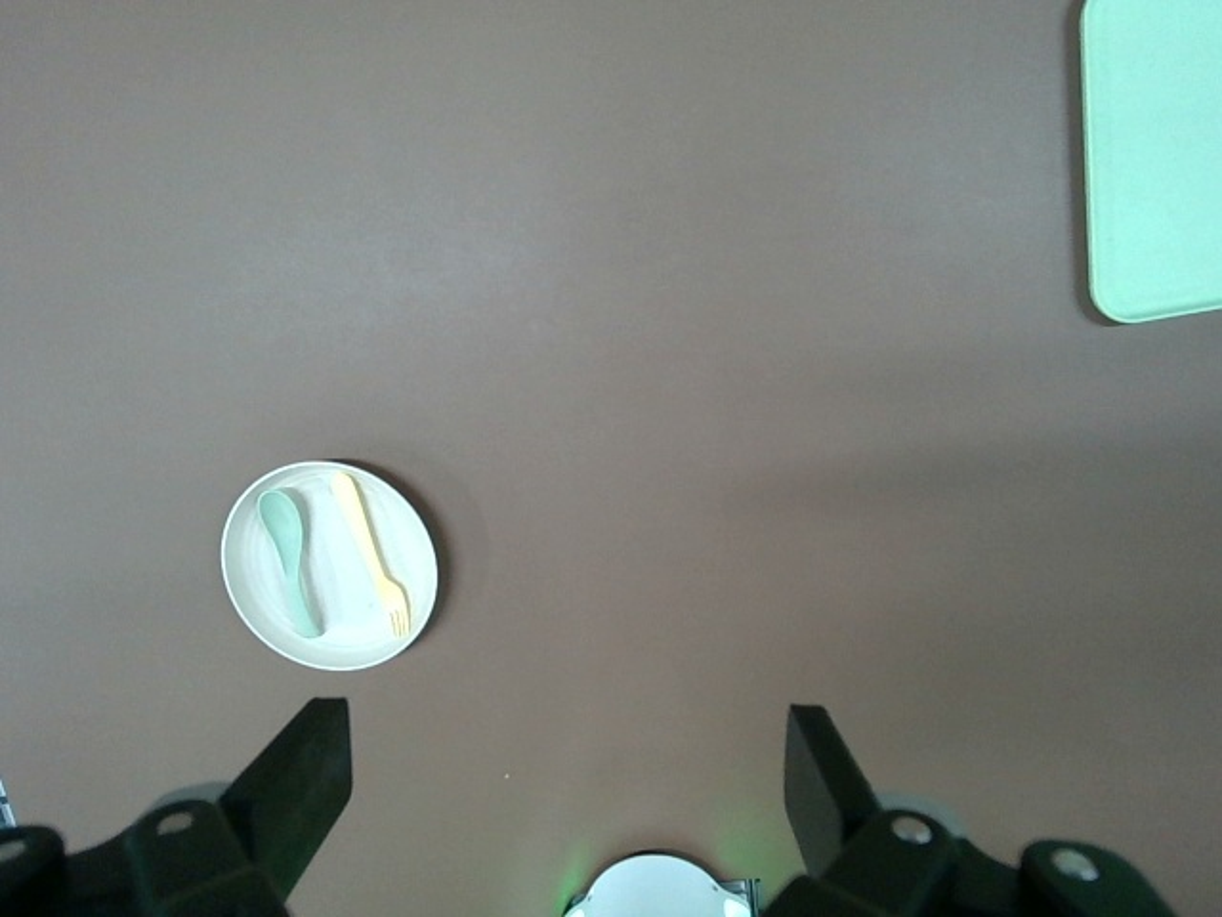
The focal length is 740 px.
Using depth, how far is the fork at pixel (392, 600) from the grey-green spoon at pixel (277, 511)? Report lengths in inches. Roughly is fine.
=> 5 inches.
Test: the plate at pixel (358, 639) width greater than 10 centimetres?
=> Yes.
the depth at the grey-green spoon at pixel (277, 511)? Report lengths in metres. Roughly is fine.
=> 0.67 metres.
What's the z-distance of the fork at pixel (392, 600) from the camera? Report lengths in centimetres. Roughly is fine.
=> 68 centimetres.
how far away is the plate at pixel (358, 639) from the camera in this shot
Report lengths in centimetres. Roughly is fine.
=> 70 centimetres.
